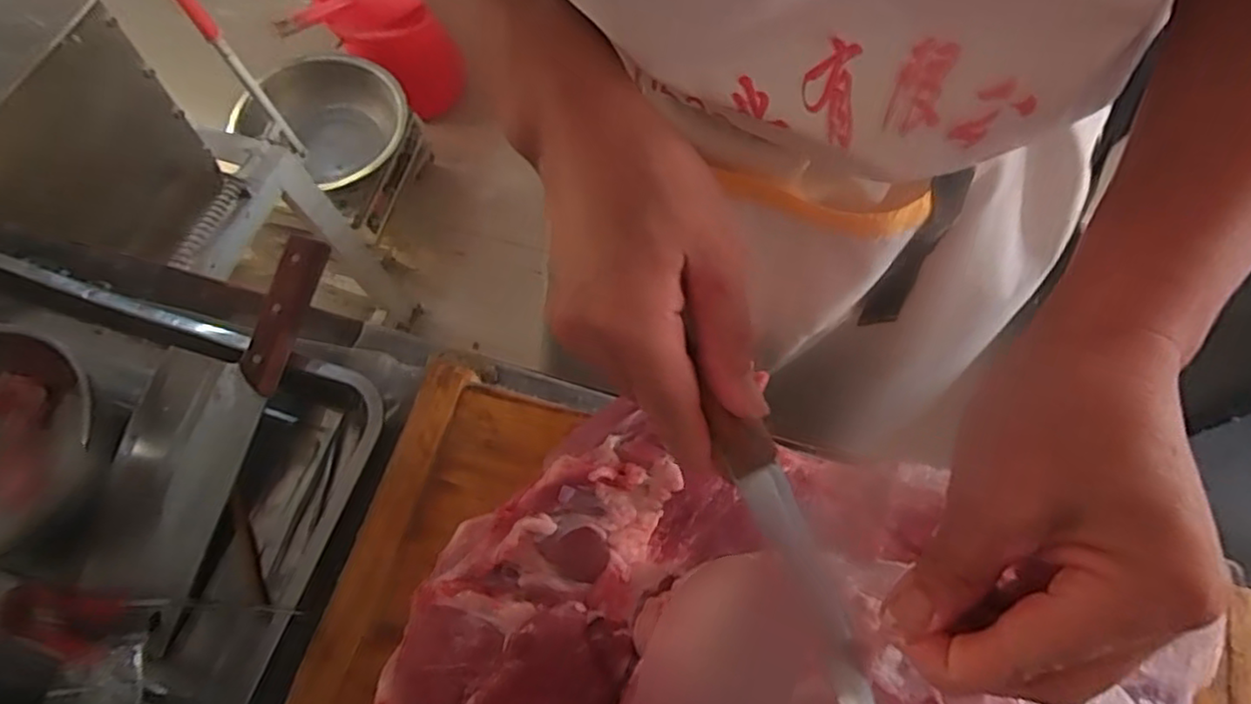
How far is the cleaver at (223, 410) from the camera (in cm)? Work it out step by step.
Edge pixels: (292, 235), (136, 596)
True size ≈ 28.3 cm
Apparent size = √((292 − 136)² + (596 − 235)²) = 393 px
Focal length ≈ 660 px
Distance = focal length × true size ÷ apparent size = 660 × 28.3 ÷ 393 = 47.5 cm
